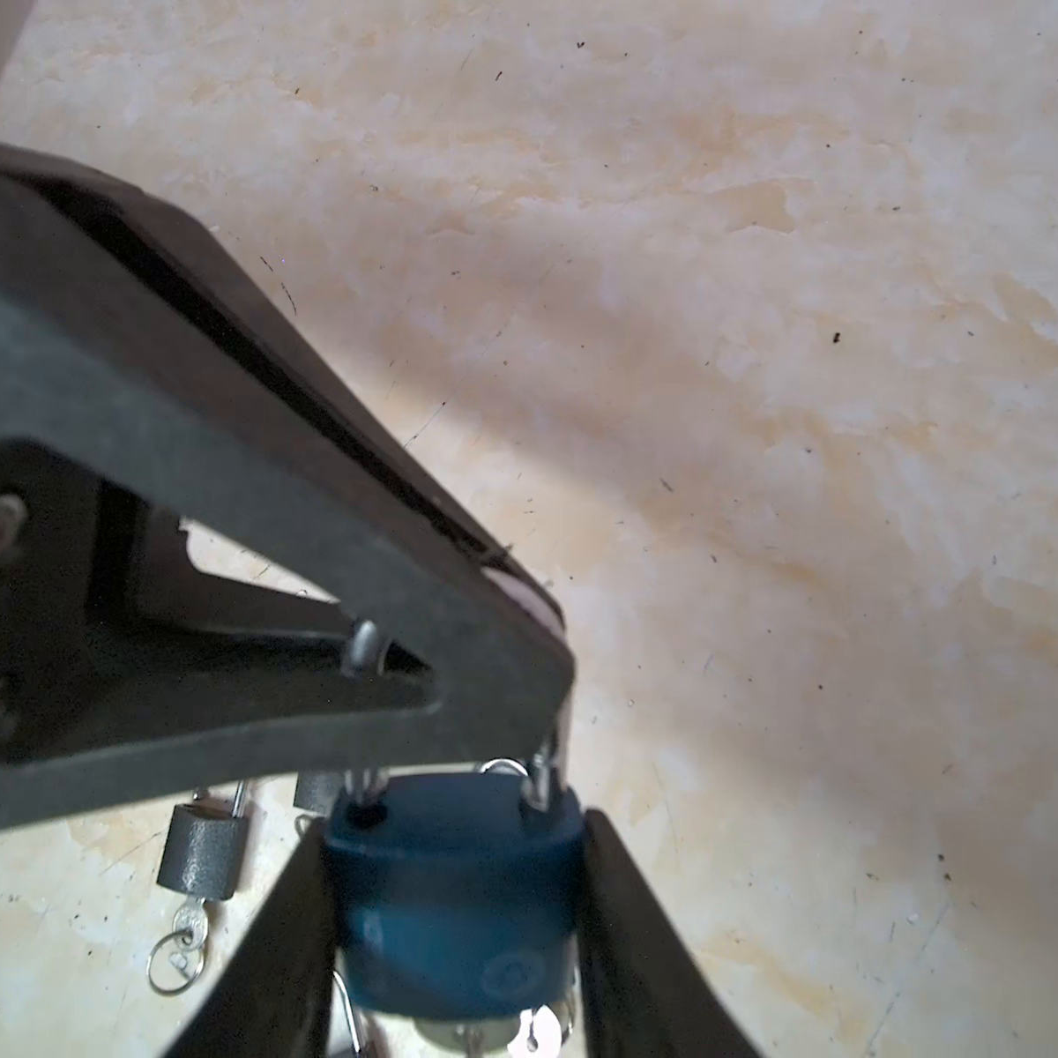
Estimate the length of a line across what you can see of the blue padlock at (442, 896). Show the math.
True size ≈ 3.2 cm
Edge pixels: (336, 896), (577, 896)
Apparent size = 577 − 336 = 241 px
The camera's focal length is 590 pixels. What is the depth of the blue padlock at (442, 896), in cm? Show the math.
Depth = focal length × true size / apparent size = 590 × 3.2 / 241 = 7.8 cm
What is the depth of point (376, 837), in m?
0.082
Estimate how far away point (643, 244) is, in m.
0.290
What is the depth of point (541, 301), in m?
0.292
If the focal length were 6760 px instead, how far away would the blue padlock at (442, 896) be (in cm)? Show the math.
Depth = focal length × true size / apparent size = 6760 × 3.2 / 241 = 89.8 cm
